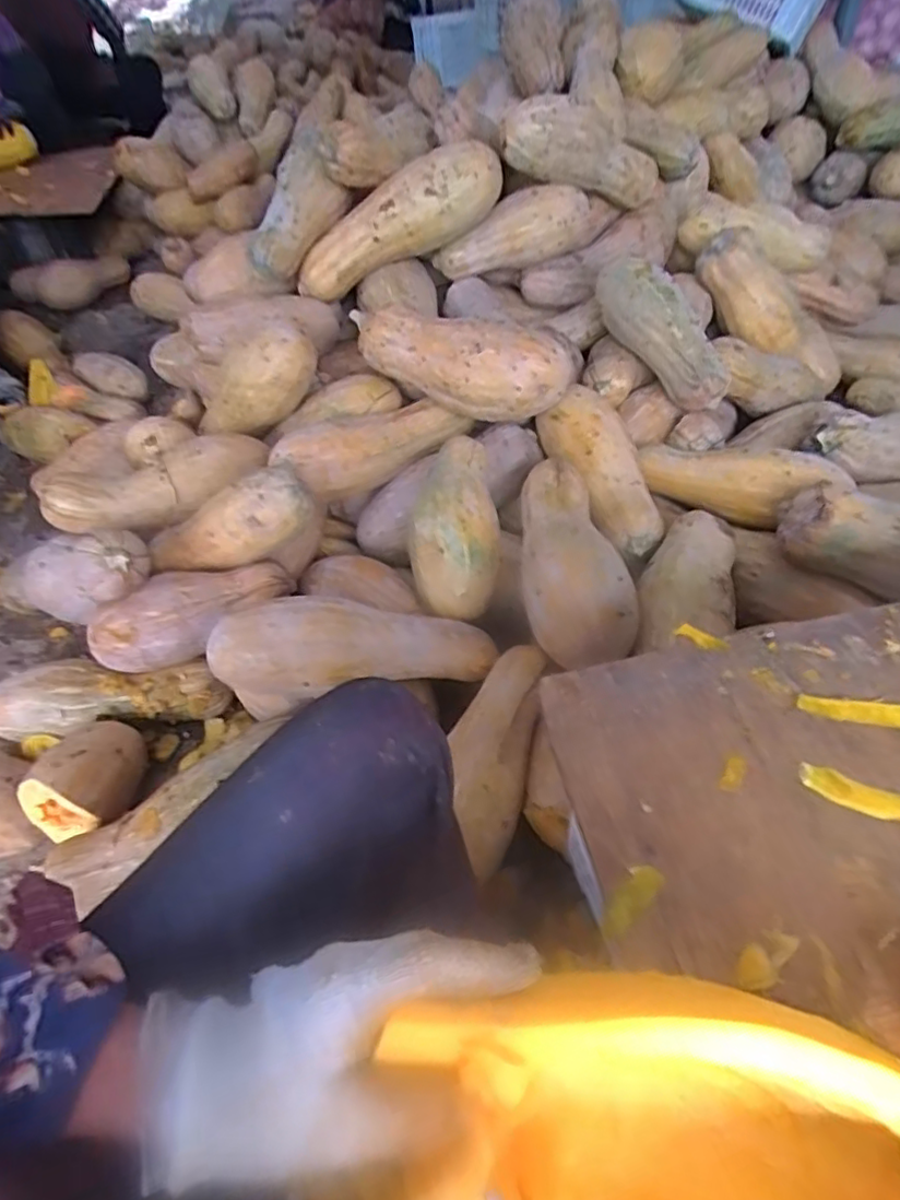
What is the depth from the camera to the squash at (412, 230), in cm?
109.4
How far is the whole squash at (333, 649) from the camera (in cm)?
80.3
